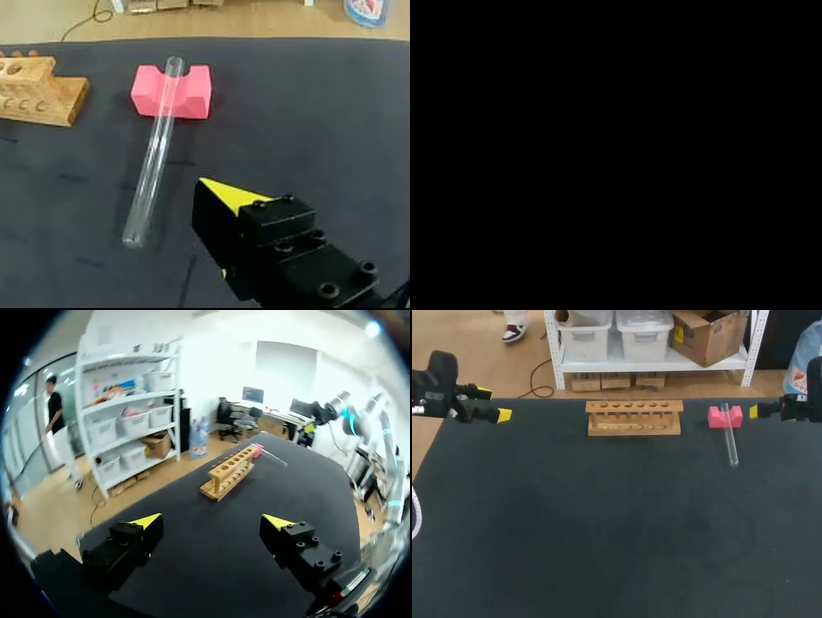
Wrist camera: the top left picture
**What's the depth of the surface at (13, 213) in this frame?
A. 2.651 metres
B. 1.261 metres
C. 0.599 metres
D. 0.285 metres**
D. 0.285 metres

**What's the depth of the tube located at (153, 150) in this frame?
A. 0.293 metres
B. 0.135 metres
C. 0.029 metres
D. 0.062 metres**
A. 0.293 metres

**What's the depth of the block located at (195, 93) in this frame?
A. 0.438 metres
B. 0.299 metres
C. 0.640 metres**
B. 0.299 metres

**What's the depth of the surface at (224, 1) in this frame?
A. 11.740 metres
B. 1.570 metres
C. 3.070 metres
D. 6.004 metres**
B. 1.570 metres

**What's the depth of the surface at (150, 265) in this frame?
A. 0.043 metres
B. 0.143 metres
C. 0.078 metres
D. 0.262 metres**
D. 0.262 metres

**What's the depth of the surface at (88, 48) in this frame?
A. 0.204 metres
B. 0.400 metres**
B. 0.400 metres

